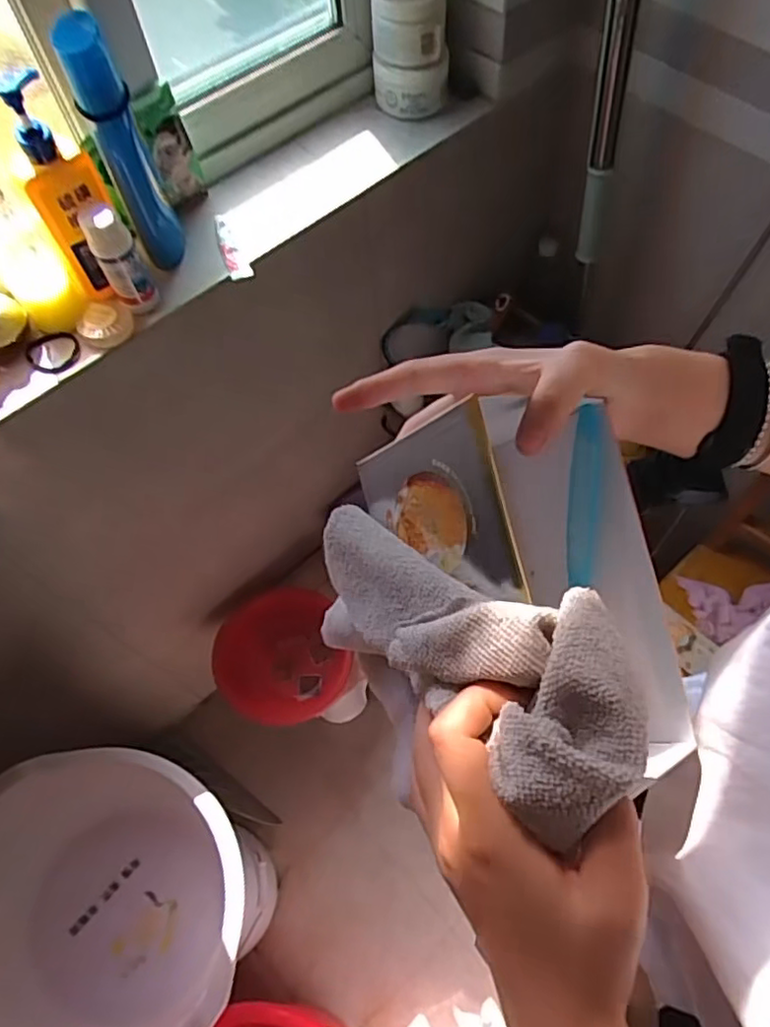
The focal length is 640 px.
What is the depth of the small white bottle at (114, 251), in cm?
65.2
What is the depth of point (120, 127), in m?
0.617
